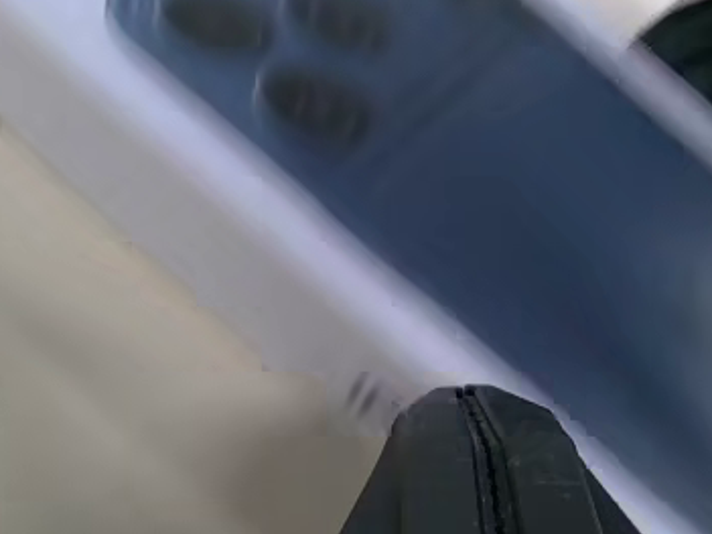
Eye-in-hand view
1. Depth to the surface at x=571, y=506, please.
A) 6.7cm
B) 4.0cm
A) 6.7cm
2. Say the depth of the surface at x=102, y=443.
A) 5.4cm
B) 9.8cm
B) 9.8cm
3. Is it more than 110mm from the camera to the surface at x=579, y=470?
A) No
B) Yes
A) No
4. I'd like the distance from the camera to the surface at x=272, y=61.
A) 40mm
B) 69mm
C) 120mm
C) 120mm
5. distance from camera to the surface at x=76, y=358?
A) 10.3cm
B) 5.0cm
A) 10.3cm
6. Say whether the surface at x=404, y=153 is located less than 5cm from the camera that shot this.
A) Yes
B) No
B) No
